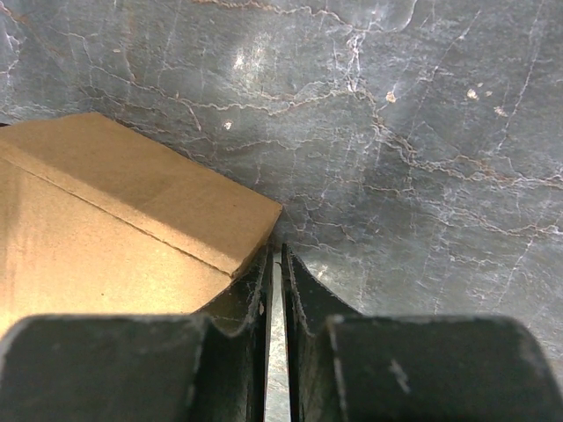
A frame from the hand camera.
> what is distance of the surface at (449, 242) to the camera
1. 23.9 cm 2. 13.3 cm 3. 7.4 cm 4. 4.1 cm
2. 13.3 cm
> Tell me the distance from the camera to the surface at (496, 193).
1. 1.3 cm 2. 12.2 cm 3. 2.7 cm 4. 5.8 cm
2. 12.2 cm
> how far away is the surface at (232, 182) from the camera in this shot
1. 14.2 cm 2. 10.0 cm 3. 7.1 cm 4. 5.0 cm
1. 14.2 cm
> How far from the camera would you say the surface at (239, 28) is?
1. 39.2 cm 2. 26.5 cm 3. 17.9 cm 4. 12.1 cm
4. 12.1 cm
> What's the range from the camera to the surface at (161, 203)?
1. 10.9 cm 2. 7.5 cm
1. 10.9 cm
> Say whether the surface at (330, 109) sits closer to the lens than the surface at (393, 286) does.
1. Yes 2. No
1. Yes
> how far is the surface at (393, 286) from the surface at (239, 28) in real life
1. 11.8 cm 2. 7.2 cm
1. 11.8 cm
